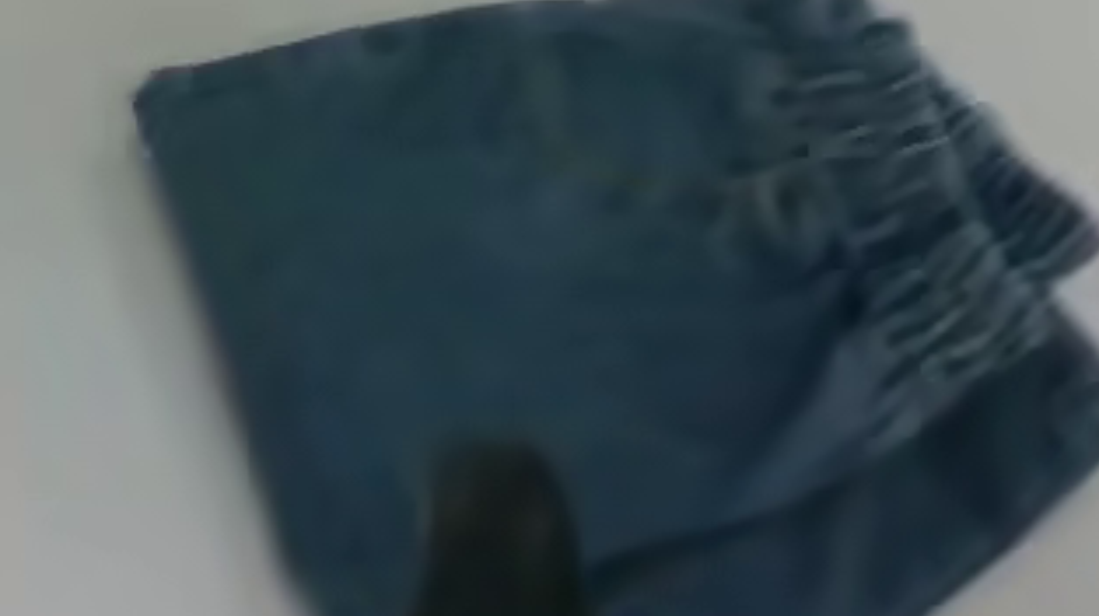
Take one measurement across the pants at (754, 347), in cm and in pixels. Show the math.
Physical size ≈ 25.2 cm
Opposite edges: (248, 456), (1063, 282)
Size in the image = √((1063 − 248)² + (456 − 282)²) = 833 px
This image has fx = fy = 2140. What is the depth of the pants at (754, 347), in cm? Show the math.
Distance = focal length × physical size / size in the image = 2140 × 25.2 / 833 = 64.7 cm
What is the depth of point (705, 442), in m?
0.629
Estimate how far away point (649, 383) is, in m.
0.637
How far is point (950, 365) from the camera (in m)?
0.633
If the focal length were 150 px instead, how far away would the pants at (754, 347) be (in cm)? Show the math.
Distance = focal length × physical size / size in the image = 150 × 25.2 / 833 = 4.5 cm
